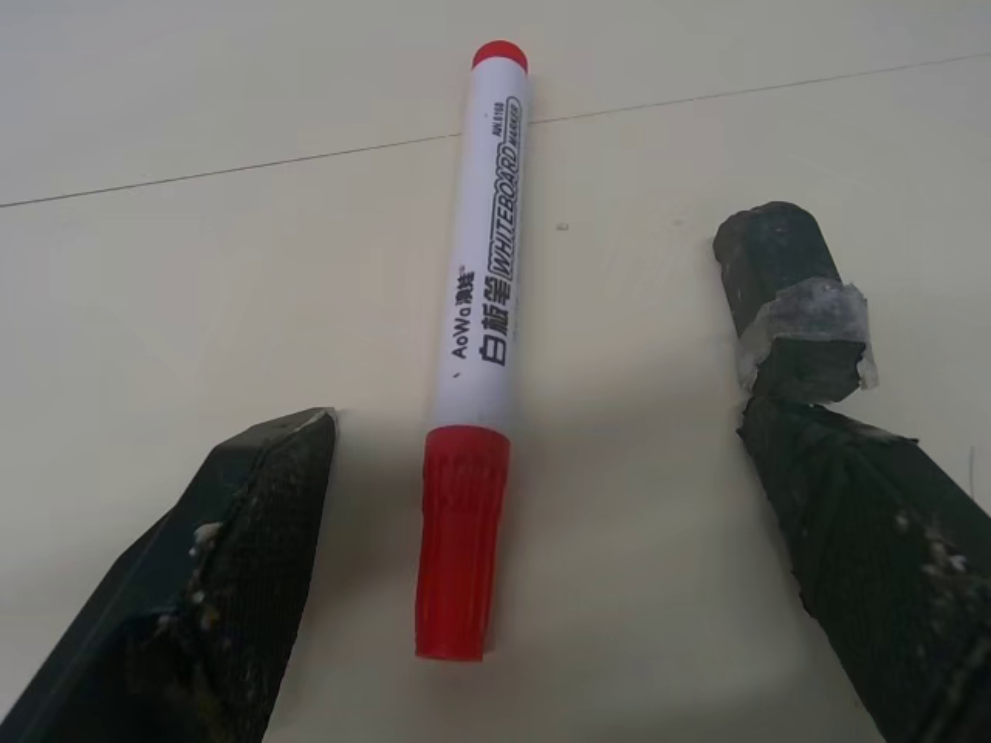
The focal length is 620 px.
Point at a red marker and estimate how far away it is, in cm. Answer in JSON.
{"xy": [474, 349], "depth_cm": 10.0}
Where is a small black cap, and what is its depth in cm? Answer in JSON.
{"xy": [793, 301], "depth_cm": 9.5}
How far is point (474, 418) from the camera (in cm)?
9.4
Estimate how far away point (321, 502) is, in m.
0.092
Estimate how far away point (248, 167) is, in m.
0.135
